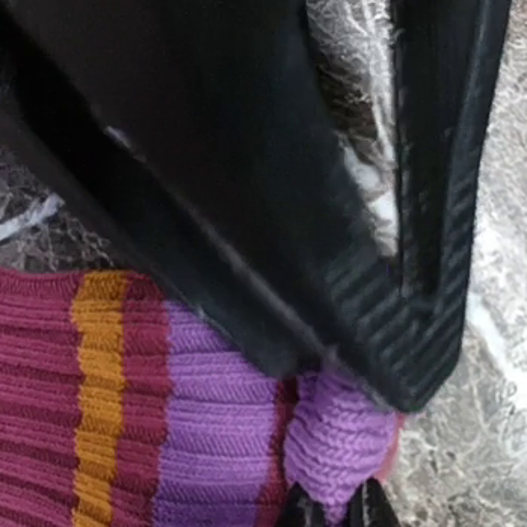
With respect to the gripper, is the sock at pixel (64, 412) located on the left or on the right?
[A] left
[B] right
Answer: A
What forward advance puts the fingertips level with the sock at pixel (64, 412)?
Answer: 0.011 m
